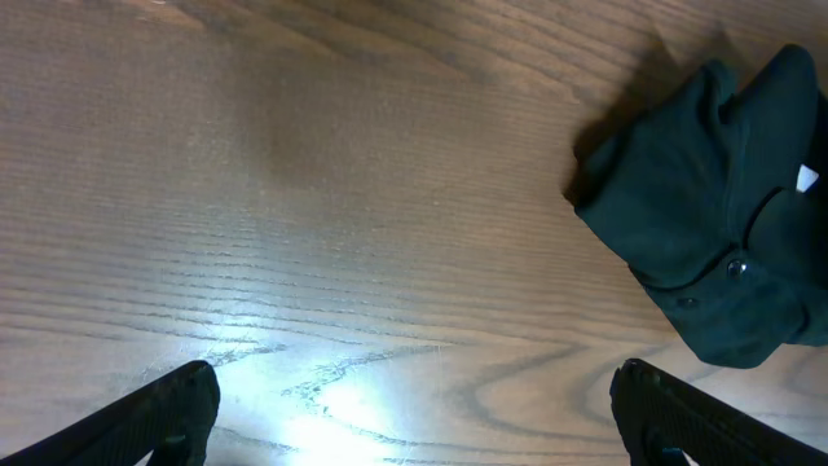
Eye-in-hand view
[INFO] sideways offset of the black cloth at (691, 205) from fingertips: right: 18.5 cm
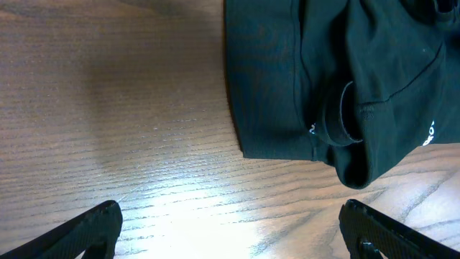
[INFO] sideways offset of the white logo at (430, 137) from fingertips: right: 19.1 cm
